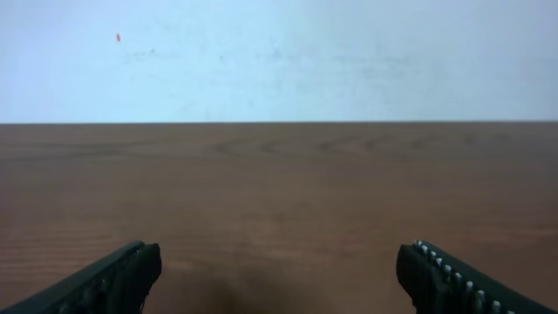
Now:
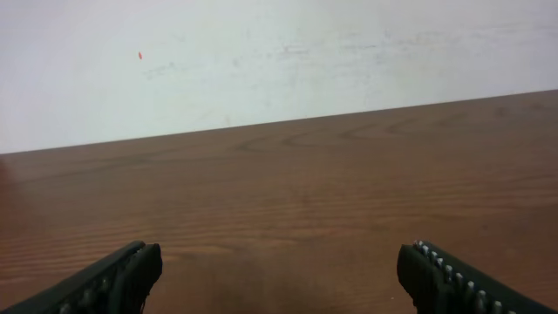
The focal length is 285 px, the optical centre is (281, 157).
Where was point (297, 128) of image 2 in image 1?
[278, 133]
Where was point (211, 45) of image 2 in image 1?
[198, 37]
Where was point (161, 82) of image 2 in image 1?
[140, 68]
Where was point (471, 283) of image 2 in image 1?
on the gripper
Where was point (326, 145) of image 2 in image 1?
[305, 156]
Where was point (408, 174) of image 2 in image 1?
[380, 199]
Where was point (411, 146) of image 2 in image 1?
[385, 168]
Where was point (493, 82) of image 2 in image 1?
[467, 108]
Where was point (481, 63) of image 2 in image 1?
[460, 89]
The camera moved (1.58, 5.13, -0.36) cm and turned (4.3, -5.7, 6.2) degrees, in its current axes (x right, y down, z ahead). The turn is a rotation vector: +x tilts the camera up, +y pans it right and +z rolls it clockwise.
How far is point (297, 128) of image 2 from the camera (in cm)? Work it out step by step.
Same point in image 1: (278, 133)
Lens distortion: small
With the camera's turn undone = (278, 133) rotated by (-4.3, 5.7, -6.2) degrees = (305, 153)
Parallax in y = 153 − 128 = 25 px
Pixels from centre = 153 − 157 = -4 px
Depth = (focal length × move down − pixels from centre × move ahead) / parallax = (285 × 5.13 − (-4) × (-0.36)) / 25 = (1462.05 − 1.44) / 25 = 1460.61 / 25 = 58.4 cm
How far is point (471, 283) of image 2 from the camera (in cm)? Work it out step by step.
Same point in image 1: it moves with the camera, so can't triangulate
Depth ≈ 6.5 cm
